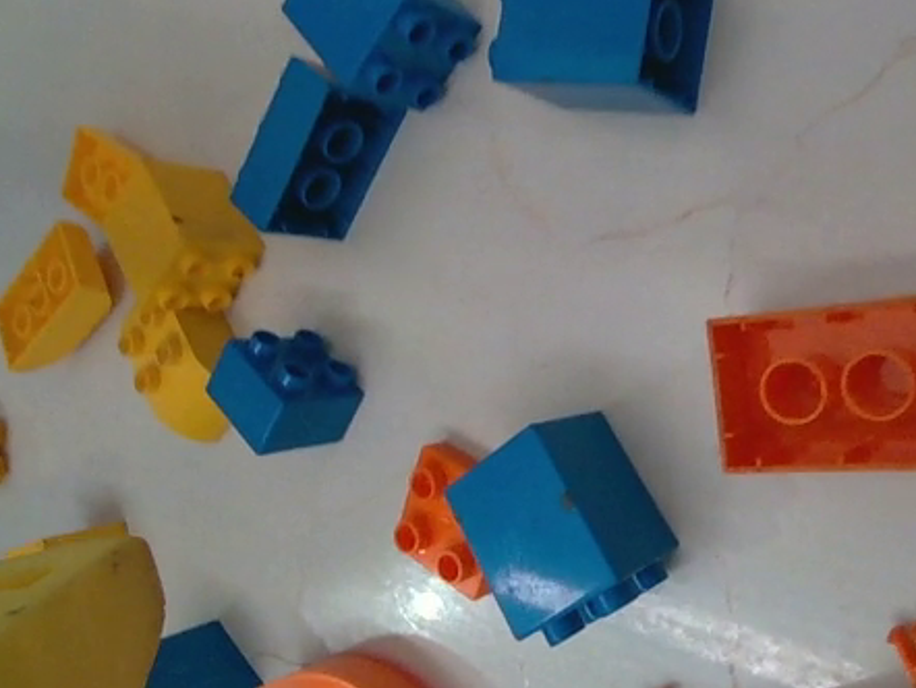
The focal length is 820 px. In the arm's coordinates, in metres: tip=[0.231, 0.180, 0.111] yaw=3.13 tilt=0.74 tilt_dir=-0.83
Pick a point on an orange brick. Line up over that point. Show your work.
Orange brick: pixel (848, 384)
Going straight down, the gripper lands at: (772, 478)
Offset right in the picture ≈ 0.015 m
Offset up in the picture ≈ 0.019 m
Picture right, in the arm's axes = (cos(yaw), sin(yaw)) = (cos(3.13), sin(3.13)) = (-1.000, 0.012)
Picture up, in the arm's axes = (-sin(yaw), cos(yaw)) = (-0.012, -1.000)
Move = offset right × picture right + offset up × picture up = 0.015 × (-1.000, 0.012) + 0.019 × (-0.012, -1.000) = (-0.015, -0.019) m
Target = tip + move = (0.231, 0.180) + (-0.015, -0.019) = (0.216, 0.161) m
Distance to move = √((-0.015)² + (-0.019)²) = 0.024 m
Lined up to begin with (within 0.02 m)? 0.024 ≥ 0.02, so no
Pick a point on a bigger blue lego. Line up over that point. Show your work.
Bigger blue lego: pixel (566, 533)
Going straight down, the gripper lands at: (772, 478)
Offset right in the picture ≈ -0.042 m
Offset up in the picture ≈ -0.014 m
Picture right, in the arm's axes = (cos(yaw), sin(yaw)) = (cos(3.13), sin(3.13)) = (-1.000, 0.012)
Picture up, in the arm's axes = (-sin(yaw), cos(yaw)) = (-0.012, -1.000)
Move = offset right × picture right + offset up × picture up = -0.042 × (-1.000, 0.012) + (-0.014) × (-0.012, -1.000) = (0.042, 0.013) m
Target = tip + move = (0.231, 0.180) + (0.042, 0.013) = (0.273, 0.193) m
Distance to move = √(0.042² + 0.013²) = 0.044 m
Lined up to begin with (within 0.02 m)? 0.044 ≥ 0.02, so no
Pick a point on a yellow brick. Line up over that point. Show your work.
Yellow brick: pixel (54, 301)
Going straight down, the gripper lands at: (772, 478)
Offset right in the picture ≈ -0.284 m
Offset up in the picture ≈ 0.040 m
Picture right, in the arm's axes = (cos(yaw), sin(yaw)) = (cos(3.13), sin(3.13)) = (-1.000, 0.012)
Picture up, in the arm's axes = (-sin(yaw), cos(yaw)) = (-0.012, -1.000)
Move = offset right × picture right + offset up × picture up = -0.284 × (-1.000, 0.012) + 0.040 × (-0.012, -1.000) = (0.284, -0.043) m
Target = tip + move = (0.231, 0.180) + (0.284, -0.043) = (0.515, 0.137) m
Distance to move = √(0.284² + (-0.043)²) = 0.287 m
Lined up to begin with (within 0.02 m)? 0.287 ≥ 0.02, so no
